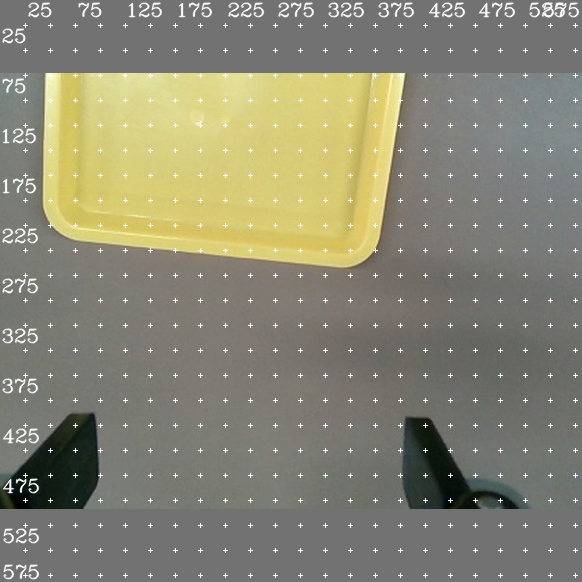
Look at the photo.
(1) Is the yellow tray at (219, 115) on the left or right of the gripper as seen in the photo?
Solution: left
